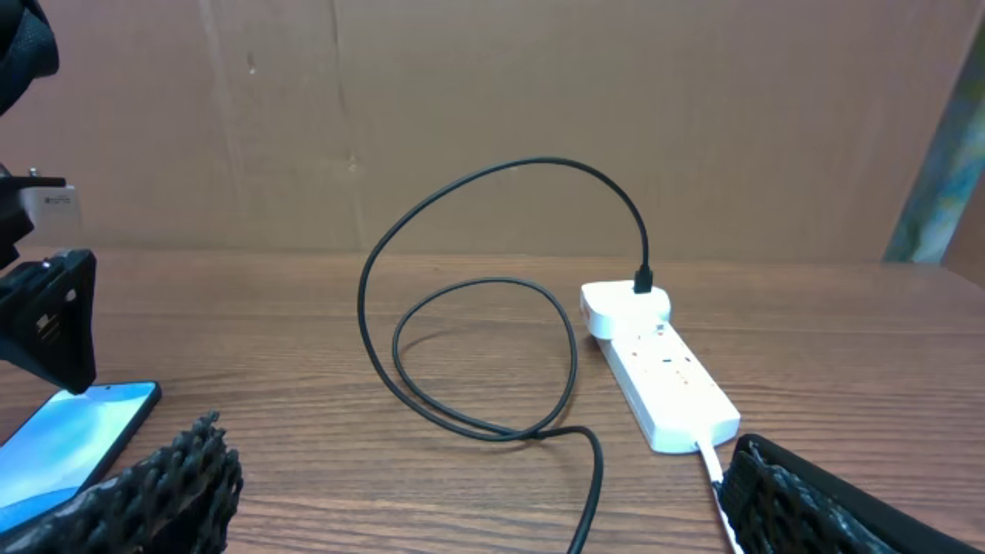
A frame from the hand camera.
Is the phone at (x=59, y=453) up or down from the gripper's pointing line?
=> Down
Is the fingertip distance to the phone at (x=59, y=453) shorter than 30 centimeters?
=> No
